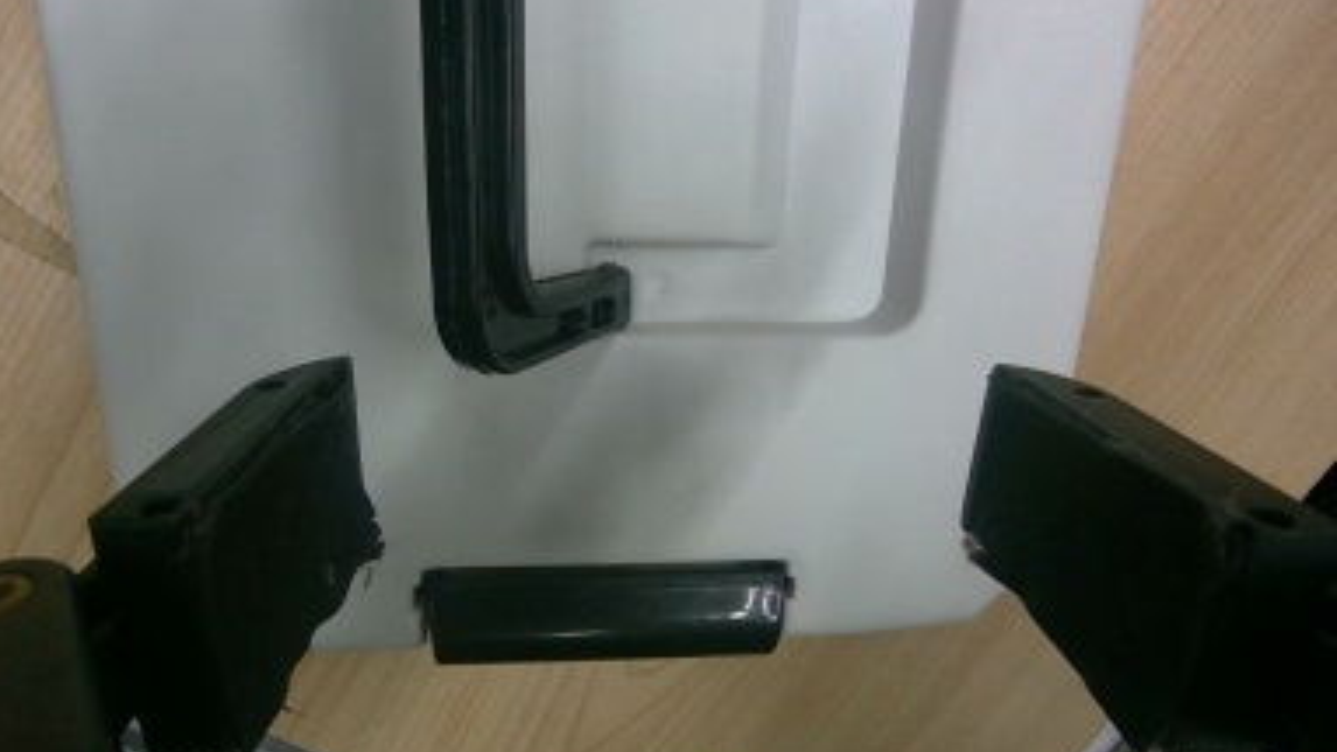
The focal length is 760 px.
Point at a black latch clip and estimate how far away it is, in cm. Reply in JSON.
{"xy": [607, 610], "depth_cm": 14.3}
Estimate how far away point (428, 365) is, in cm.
13.3
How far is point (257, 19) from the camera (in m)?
0.12
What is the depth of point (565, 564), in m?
0.14
